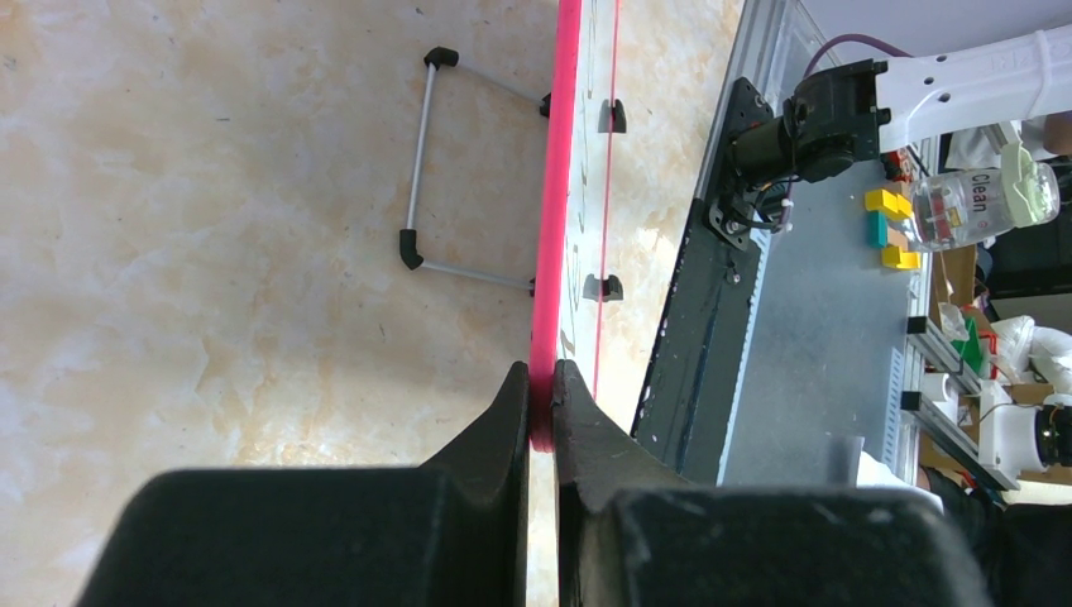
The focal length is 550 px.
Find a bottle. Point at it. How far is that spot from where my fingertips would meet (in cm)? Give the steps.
Where the fingertips would meet: pixel (545, 375), depth ≈ 14.9 cm
Bottle: pixel (976, 202), depth ≈ 81.4 cm
Ahead = object depth − fingertip depth = 81.4 − 14.9 = 66.5 cm
Right of the fingertips ≈ 65.1 cm
Down from the fingertips ≈ -17.1 cm
Distance = √(ahead² + right² + down²) = √(66.5² + 65.1² + (-17.1)²) = 94.6 cm
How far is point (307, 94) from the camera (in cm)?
32.4
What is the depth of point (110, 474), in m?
0.251
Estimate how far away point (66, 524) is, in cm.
24.0
